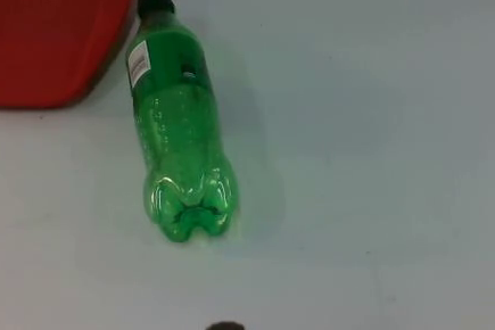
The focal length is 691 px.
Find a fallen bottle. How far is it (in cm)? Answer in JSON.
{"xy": [175, 121], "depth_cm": 47.4}
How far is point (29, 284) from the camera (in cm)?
45.7
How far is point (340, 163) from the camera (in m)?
0.520
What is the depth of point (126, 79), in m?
0.582
